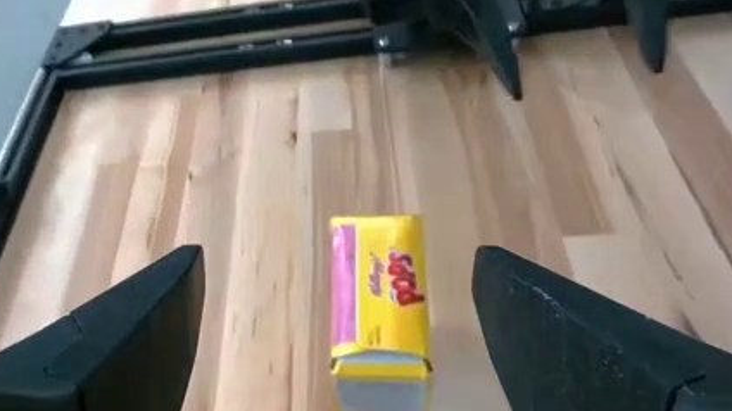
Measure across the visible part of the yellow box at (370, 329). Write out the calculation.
Physical span ≈ 3.7 cm
Endpoints: (332, 329), (429, 329)
Span in pixels = 429 - 332 = 97 px
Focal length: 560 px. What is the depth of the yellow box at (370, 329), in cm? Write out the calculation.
Distance = focal length · physical span / span in pixels = 560 · 3.7 / 97 = 21.4 cm
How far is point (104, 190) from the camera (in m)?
0.46
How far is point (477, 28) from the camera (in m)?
0.25
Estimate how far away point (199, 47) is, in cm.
53.2
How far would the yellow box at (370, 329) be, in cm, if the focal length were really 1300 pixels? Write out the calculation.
Distance = focal length · physical span / span in pixels = 1300 · 3.7 / 97 = 49.6 cm
